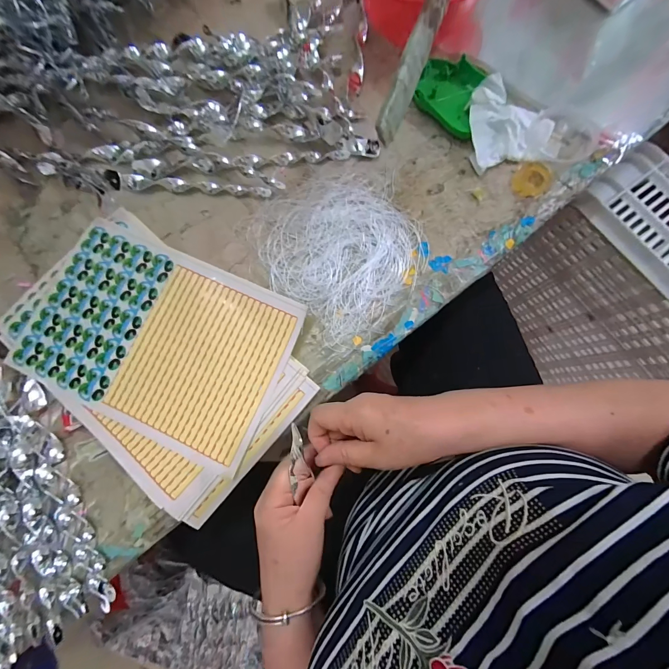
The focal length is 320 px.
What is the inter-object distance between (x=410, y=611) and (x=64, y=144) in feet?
2.333

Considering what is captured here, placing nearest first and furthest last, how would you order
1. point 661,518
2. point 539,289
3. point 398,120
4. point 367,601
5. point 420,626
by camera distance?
point 661,518 → point 420,626 → point 367,601 → point 398,120 → point 539,289

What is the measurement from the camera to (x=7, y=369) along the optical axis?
40.9 cm

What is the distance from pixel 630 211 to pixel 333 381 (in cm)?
50.2

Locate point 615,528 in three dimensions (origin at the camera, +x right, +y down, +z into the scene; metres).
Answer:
(0.145, 0.100, 0.167)

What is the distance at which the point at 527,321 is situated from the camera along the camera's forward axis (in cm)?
78.4

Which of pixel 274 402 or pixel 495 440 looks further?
pixel 274 402

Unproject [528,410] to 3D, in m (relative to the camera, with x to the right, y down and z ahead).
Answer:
(0.149, 0.058, 0.249)

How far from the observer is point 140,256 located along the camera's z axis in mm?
427

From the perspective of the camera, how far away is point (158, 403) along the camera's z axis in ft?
1.295

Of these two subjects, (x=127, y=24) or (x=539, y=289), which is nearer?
(x=127, y=24)

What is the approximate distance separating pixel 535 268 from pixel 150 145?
2.300ft

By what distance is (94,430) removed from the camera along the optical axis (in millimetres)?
391

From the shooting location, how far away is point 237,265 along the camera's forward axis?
42.6cm

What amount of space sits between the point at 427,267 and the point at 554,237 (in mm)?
320

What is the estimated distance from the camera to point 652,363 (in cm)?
54.5

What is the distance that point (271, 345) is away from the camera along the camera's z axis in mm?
394

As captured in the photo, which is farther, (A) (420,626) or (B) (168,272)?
(B) (168,272)

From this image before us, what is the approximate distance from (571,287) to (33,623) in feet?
2.975

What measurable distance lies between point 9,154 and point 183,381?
42.8 cm

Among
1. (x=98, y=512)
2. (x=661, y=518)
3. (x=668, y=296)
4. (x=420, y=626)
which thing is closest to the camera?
(x=661, y=518)

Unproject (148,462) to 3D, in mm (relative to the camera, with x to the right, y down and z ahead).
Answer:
(-220, 151, 382)

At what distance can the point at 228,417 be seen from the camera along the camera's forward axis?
386mm
